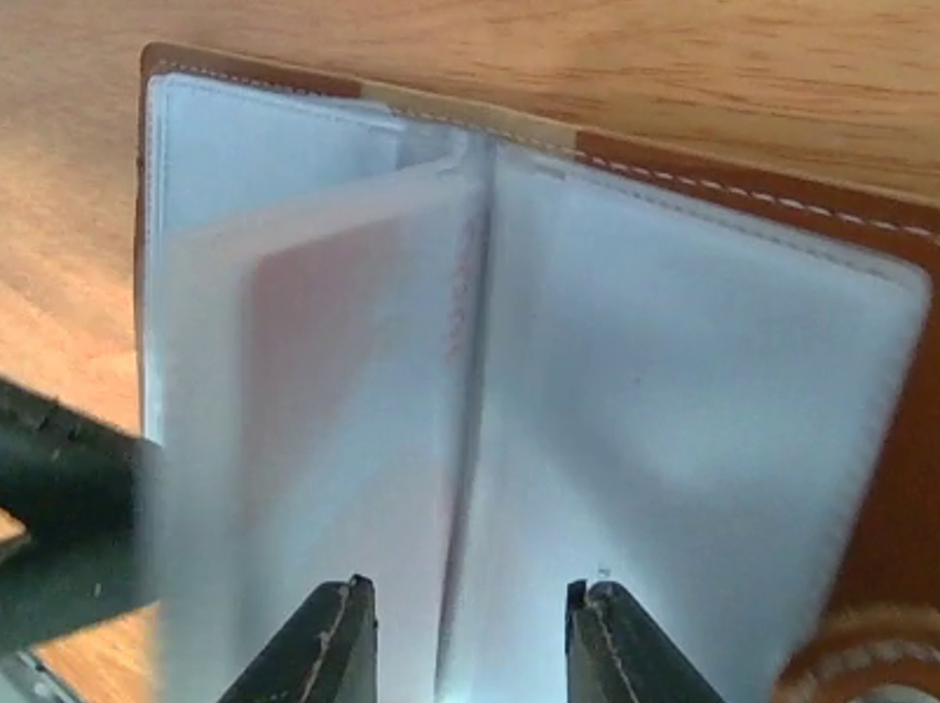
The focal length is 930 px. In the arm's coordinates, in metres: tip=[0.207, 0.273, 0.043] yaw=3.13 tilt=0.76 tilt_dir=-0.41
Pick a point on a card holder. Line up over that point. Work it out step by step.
Card holder: at (479, 357)
Where the gripper would land: (606, 551)
Offset right in the picture ≈ -0.020 m
Offset up in the picture ≈ 0.022 m
Picture right, in the arm's axes = (cos(yaw), sin(yaw)) = (cos(3.13), sin(3.13)) = (-1.000, 0.012)
Picture up, in the arm's axes = (-sin(yaw), cos(yaw)) = (-0.012, -1.000)
Move = offset right · picture right + offset up · picture up = -0.020 · (-1.000, 0.012) + 0.022 · (-0.012, -1.000) = (0.020, -0.022) m
New position = tip + move = (0.207, 0.273) + (0.020, -0.022) = (0.227, 0.251) m
Length of the move = √(0.020² + (-0.022)²) = 0.030 m
Lined up already (within 0.02 m)? 0.030 ≥ 0.02, so no
